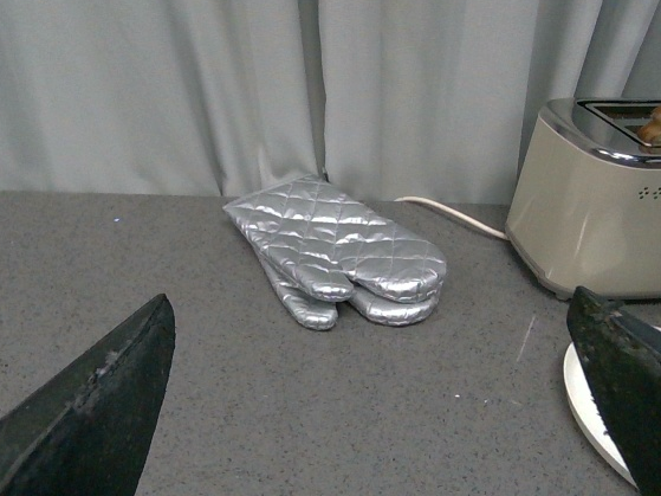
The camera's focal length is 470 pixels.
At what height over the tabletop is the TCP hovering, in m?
I'd estimate 0.278 m.
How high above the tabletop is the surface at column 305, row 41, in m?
Its height is 0.220 m.
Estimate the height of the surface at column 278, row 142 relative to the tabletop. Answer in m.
It's 0.092 m up.
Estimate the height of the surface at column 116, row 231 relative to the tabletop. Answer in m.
It's 0.000 m up.
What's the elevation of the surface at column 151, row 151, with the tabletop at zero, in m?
It's 0.070 m up.
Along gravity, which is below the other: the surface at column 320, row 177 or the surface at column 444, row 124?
It's the surface at column 320, row 177.
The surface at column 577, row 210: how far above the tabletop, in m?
Its height is 0.112 m.
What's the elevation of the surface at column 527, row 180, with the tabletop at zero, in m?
It's 0.100 m up.
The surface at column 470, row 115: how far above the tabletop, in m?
It's 0.139 m up.
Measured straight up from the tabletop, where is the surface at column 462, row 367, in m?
Its height is 0.000 m.
